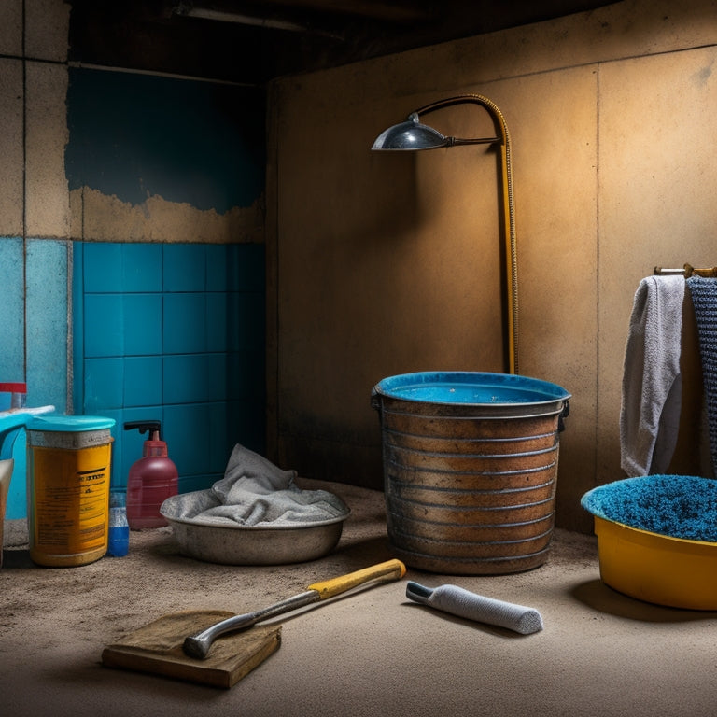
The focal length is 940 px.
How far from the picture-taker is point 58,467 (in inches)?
123

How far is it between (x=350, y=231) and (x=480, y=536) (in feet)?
5.60

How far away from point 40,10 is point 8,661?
2.63 m

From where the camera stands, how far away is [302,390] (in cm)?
447

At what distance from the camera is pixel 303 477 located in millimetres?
4488

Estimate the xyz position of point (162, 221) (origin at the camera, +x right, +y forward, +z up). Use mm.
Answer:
(-872, 4172, 609)

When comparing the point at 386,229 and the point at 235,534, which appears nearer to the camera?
the point at 235,534

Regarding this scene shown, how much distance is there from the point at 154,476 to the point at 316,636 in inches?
55.0

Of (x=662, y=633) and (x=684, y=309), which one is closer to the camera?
(x=662, y=633)

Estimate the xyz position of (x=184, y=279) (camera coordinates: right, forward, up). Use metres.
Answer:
(-0.79, 4.25, 0.36)

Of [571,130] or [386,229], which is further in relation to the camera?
[386,229]

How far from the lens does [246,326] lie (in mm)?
4496

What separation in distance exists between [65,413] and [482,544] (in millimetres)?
1902

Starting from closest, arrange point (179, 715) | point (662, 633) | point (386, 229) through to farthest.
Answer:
point (179, 715), point (662, 633), point (386, 229)

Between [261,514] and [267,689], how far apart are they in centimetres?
103

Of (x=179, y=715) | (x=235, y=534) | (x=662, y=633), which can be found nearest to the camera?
(x=179, y=715)

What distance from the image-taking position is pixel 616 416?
3406 millimetres

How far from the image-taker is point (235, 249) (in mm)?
4418

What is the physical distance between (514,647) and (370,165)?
2.34 m

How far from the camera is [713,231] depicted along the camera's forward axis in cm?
313

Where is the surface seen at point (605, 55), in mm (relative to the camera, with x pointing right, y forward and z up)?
(879, 3334, 1079)

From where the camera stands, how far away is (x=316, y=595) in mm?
2701

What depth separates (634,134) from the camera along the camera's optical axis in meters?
3.29
